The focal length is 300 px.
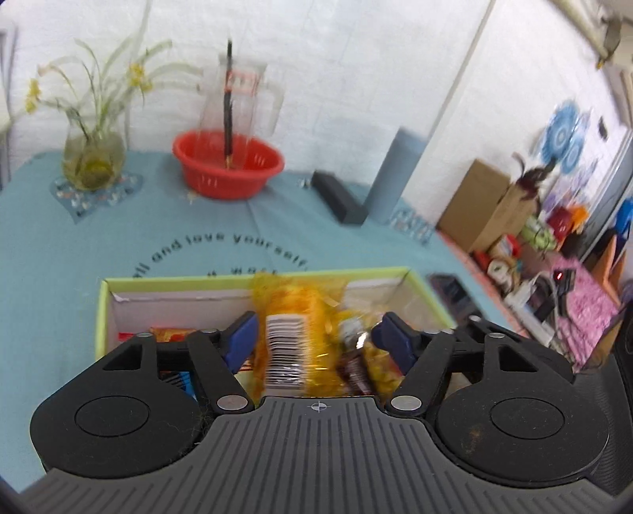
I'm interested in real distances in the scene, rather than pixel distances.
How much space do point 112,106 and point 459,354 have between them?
0.480 metres

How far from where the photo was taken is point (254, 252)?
379mm

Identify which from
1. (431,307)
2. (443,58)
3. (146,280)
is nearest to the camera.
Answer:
(146,280)

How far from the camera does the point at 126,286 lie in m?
0.168

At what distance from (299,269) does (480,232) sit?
2.073 feet

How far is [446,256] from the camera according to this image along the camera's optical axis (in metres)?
0.576

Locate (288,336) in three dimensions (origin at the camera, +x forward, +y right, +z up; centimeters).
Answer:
(16.3, -2.0, -5.1)

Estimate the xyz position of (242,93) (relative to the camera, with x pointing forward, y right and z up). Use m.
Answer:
(0.398, -0.124, 0.238)

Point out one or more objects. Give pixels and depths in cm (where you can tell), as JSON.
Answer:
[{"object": "green-rimmed cardboard box", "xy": [104, 301], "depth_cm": 14.8}, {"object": "barcode", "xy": [293, 344], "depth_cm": 16.1}, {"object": "black box", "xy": [338, 196], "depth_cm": 53.5}, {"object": "red basket", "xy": [228, 166]}, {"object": "grey cylinder", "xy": [390, 178], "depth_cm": 53.3}]

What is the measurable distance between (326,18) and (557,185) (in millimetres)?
1308

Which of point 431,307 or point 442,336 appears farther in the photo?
point 431,307

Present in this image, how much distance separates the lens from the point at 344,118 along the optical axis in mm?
583

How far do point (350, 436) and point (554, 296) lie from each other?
851 mm

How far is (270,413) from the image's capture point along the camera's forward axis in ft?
0.186

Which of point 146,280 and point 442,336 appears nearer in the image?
point 442,336

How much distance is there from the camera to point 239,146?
0.469 metres

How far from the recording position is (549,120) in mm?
773

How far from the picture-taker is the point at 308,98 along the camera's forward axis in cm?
52.9
